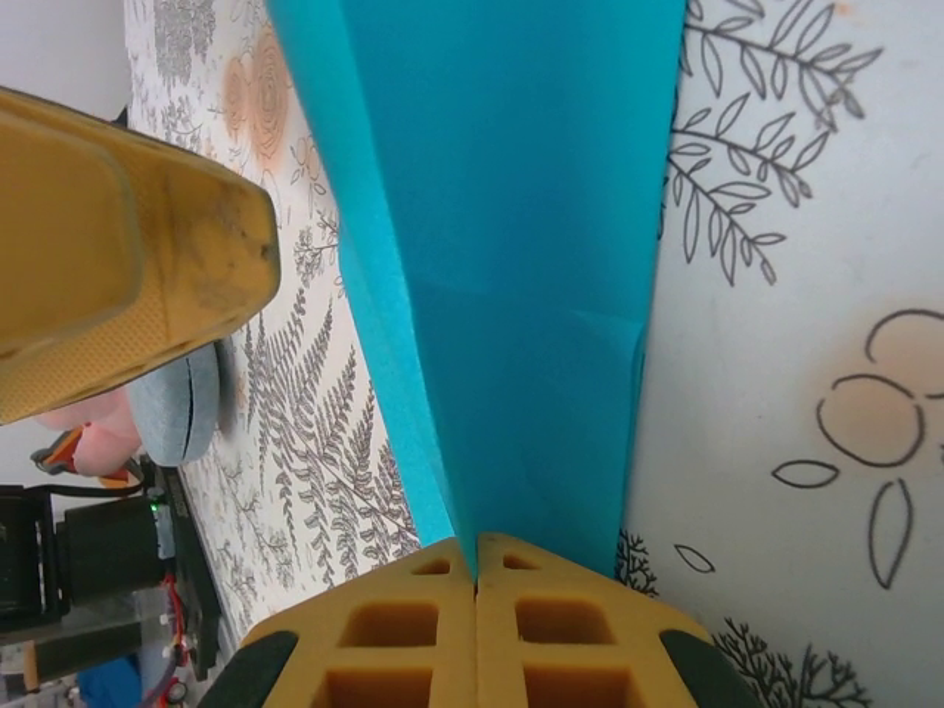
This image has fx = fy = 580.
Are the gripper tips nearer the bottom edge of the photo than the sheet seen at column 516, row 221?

Yep.

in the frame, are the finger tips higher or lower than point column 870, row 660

The finger tips are higher in the frame.

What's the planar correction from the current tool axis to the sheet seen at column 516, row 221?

The alignment correction needed for the sheet seen at column 516, row 221 in gripper coordinates is 0.5 centimetres right and 5.3 centimetres up.

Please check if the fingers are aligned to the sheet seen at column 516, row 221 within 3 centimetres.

Nope.

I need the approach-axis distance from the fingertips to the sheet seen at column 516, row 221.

The remaining forward travel before the fingers are even with the sheet seen at column 516, row 221 is 0.8 centimetres.

